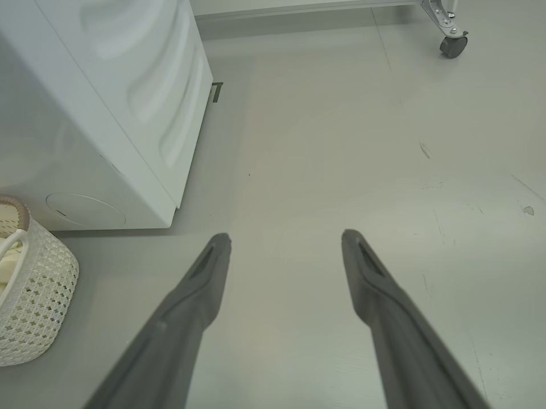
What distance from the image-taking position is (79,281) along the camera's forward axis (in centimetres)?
47.6

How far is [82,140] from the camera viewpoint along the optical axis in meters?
0.31

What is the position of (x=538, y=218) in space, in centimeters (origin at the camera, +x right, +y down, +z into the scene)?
(44.7, 2.5, 43.4)

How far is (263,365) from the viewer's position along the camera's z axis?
372 millimetres

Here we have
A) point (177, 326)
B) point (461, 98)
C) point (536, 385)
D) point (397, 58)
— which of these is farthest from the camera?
point (397, 58)

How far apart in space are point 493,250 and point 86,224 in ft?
2.15

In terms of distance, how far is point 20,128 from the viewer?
0.972 ft

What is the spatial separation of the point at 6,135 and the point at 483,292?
63.3cm

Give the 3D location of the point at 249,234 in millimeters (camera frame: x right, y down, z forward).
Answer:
(-38, 51, 484)

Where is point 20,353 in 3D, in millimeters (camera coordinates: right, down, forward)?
(-341, 201, 378)

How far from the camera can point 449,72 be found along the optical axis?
0.66 metres

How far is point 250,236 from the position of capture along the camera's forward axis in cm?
48.1

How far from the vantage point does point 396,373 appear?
0.06 metres

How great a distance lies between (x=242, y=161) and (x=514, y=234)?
1.638 ft

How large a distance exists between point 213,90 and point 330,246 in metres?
0.51

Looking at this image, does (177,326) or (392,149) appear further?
(392,149)

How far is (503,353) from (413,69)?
2.092 ft

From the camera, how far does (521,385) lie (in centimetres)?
31.8

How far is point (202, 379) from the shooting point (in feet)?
1.22

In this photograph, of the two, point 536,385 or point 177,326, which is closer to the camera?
point 177,326

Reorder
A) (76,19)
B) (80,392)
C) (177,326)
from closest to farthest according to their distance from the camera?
(177,326) < (76,19) < (80,392)

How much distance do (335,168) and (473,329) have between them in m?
0.34

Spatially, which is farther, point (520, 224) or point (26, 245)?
point (520, 224)
